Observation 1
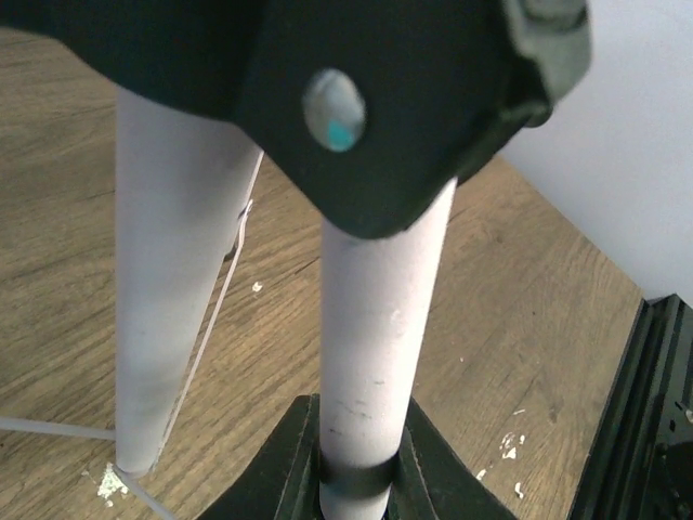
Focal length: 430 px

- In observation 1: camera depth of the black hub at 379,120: 3.9 cm
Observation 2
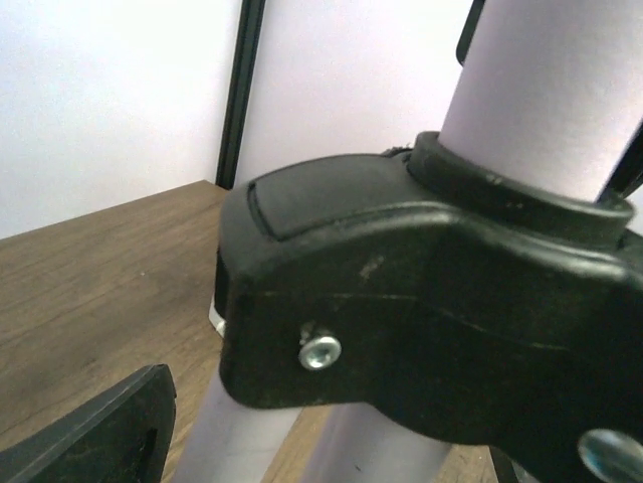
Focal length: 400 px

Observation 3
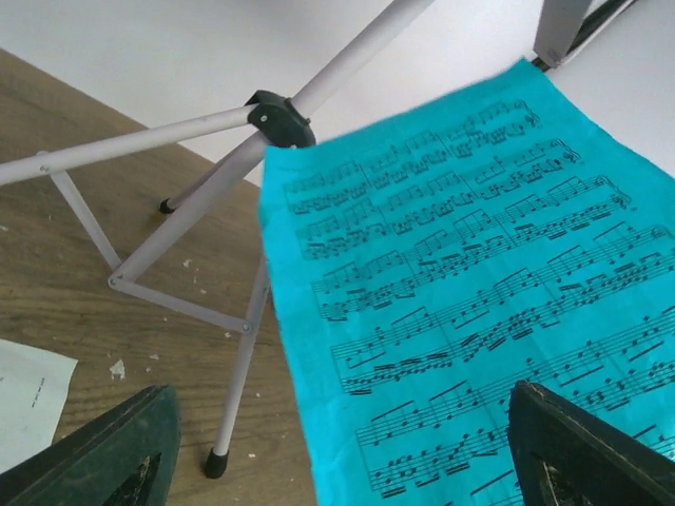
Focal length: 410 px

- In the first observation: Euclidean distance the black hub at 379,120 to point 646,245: 72.1 cm
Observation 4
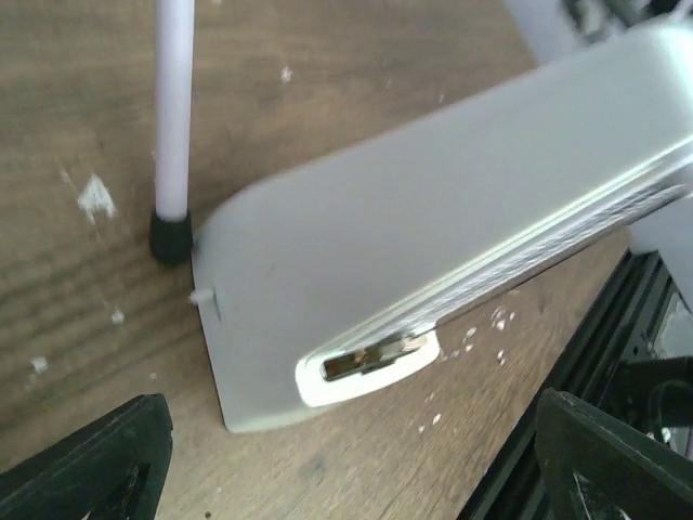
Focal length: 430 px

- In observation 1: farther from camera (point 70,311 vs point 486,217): point 486,217
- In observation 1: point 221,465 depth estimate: 26.4 cm
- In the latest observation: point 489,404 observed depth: 31.0 cm
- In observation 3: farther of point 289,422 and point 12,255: point 289,422
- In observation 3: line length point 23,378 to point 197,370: 17.3 cm
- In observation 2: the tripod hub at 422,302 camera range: 6.2 cm
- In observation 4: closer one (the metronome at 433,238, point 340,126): the metronome at 433,238
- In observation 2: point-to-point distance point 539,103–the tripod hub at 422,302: 3.3 cm
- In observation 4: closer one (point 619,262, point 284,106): point 284,106
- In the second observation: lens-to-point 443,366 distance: 6.4 cm
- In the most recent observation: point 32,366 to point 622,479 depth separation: 9.8 cm
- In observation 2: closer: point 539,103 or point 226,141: point 539,103
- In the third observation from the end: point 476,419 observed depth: 6.7 cm
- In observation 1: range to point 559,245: 56.8 cm
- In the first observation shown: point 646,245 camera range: 61.6 cm
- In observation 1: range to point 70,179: 33.0 cm
